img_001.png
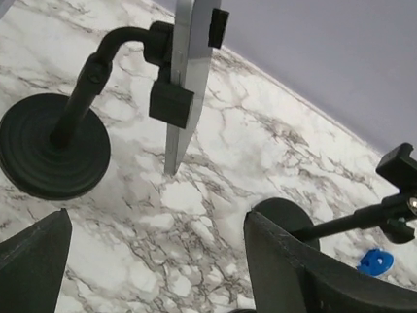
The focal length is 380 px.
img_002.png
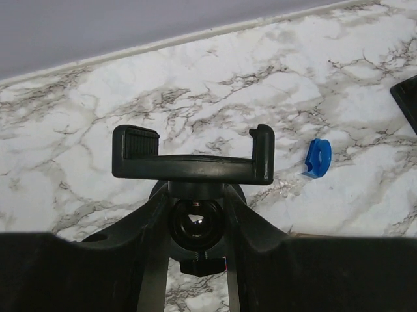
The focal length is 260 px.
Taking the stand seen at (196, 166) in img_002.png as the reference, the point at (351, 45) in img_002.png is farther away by 259mm.
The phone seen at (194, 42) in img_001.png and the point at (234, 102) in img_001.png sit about 349mm from each other.
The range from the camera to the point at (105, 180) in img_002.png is 323mm.
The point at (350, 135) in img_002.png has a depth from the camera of 345mm.
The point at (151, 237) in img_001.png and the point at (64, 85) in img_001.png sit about 192mm from each other.
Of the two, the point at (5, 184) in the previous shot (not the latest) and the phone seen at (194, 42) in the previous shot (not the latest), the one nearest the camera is the phone seen at (194, 42) in the previous shot (not the latest).
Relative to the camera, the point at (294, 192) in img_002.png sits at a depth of 328mm.
